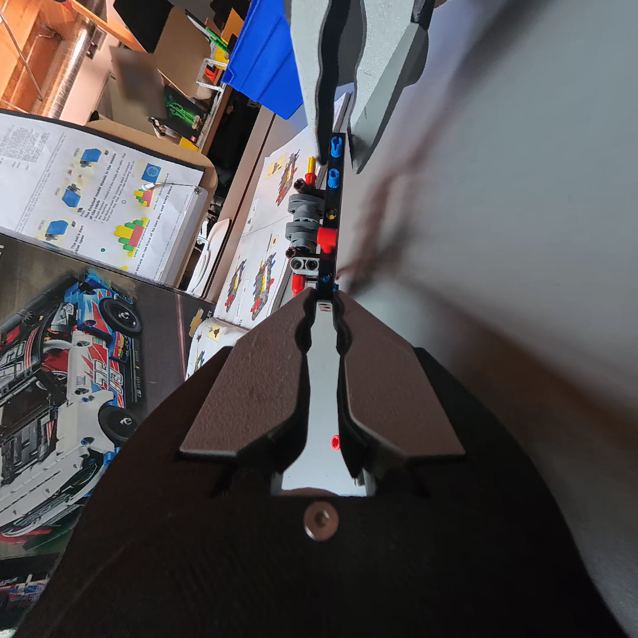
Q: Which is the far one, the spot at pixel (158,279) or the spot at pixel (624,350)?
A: The spot at pixel (158,279).
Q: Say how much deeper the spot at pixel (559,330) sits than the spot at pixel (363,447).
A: Approx. 2.6 cm.
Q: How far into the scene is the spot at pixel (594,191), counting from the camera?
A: Approx. 10.1 cm.
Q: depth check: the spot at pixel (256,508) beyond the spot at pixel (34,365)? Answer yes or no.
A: No.
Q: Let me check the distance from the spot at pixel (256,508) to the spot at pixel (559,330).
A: Approx. 10.7 cm.
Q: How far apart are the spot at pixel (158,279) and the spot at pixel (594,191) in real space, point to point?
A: Approx. 49.4 cm.
